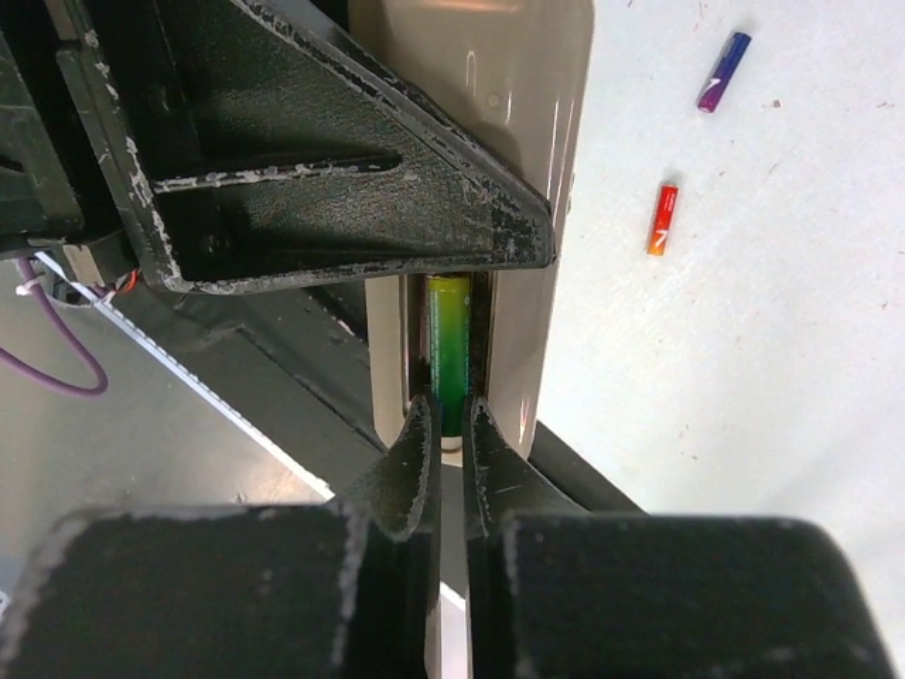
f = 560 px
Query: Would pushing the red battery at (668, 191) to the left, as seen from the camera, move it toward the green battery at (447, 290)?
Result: Yes
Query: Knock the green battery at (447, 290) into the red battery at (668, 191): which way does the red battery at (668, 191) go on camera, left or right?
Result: Right
